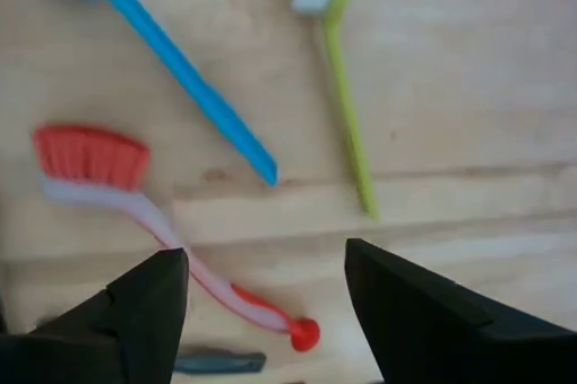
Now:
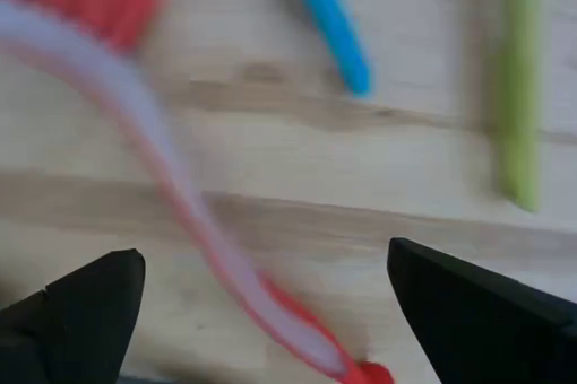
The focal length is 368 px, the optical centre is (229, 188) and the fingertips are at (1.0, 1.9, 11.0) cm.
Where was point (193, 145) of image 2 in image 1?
[180, 222]
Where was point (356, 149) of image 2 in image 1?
[276, 204]
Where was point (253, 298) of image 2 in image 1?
[229, 299]
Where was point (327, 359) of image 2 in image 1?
[277, 323]
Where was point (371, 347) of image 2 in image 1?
[304, 310]
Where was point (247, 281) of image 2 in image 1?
[223, 290]
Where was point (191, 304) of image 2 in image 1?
[194, 306]
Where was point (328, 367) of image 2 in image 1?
[279, 327]
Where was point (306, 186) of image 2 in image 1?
[251, 230]
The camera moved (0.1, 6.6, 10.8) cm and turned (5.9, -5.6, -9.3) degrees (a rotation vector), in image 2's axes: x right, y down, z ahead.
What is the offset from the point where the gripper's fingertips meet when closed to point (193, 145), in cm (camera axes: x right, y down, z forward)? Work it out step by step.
In image 1: (180, 222)
Lens distortion: small
Without the rotation = (180, 222) rotated by (-5.9, 5.6, 9.3) degrees = (208, 255)
Parallax in y = 255 - 145 = 110 px
Pixels from centre = 255 - 188 = 67 px
Depth = (focal length × move down - pixels from centre × move ahead) / parallax = (368 × 6.6 - 67 × 10.8) / 110 = (2428.8 - 723.6) / 110 = 1705.2 / 110 = 15.5 cm
Right of the camera = (x - centre x) × depth / focal length = (193 - 229) × 15.5 / 368 = -1.5 cm
Down from the camera = (y - centre y) × depth / focal length = (145 - 188) × 15.5 / 368 = -1.8 cm
From the fingertips = (right, down, depth) - fingertips = (-1.5, -1.8, 15.5) - (1.0, 1.9, 11.0) = (-2.5, -3.7, 4.5) cm
Between the fingers? no
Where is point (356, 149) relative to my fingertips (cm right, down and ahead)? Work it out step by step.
In image 1: (276, 204)
Lens distortion: small
Without the rotation = (276, 204) rotated by (-5.9, 5.6, 9.3) degrees = (307, 253)
Parallax in y = 253 - 149 = 104 px
Pixels from centre = 253 - 188 = 65 px
Depth = (focal length × move down - pixels from centre × move ahead) / parallax = (368 × 6.6 - 65 × 10.8) / 104 = (2428.8 - 702) / 104 = 1726.8 / 104 = 16.6 cm
Right of the camera = (x - centre x) × depth / focal length = (356 - 229) × 16.6 / 368 = 5.7 cm
Down from the camera = (y - centre y) × depth / focal length = (149 - 188) × 16.6 / 368 = -1.8 cm
From the fingertips = (right, down, depth) - fingertips = (5.7, -1.8, 16.6) - (1.0, 1.9, 11.0) = (4.7, -3.7, 5.6) cm
Between the fingers? no
